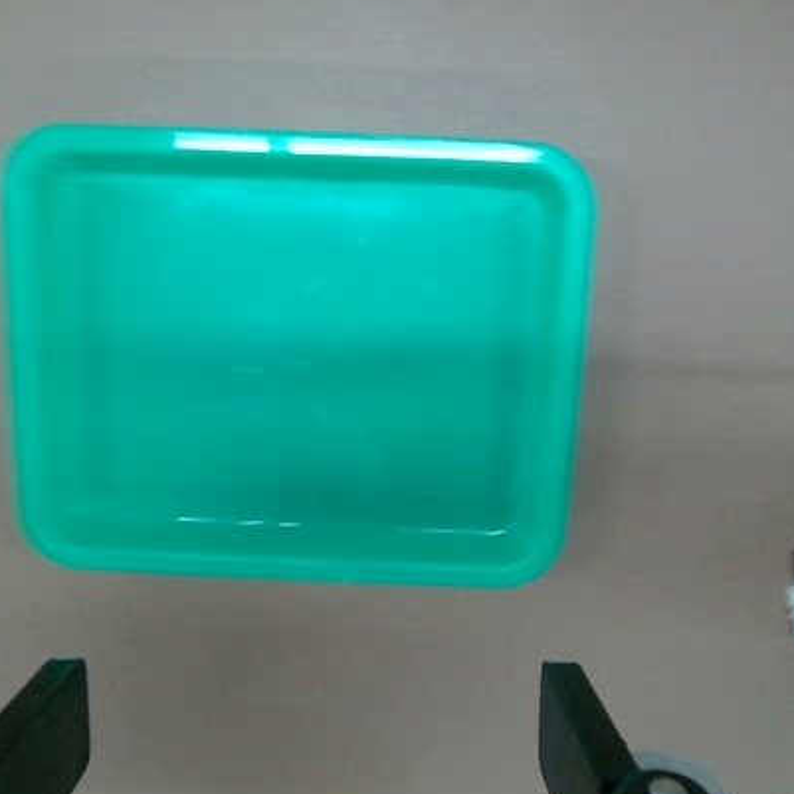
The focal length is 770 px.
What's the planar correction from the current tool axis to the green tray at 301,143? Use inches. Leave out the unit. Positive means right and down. -1.0, -6.9
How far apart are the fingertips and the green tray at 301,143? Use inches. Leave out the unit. 13.0
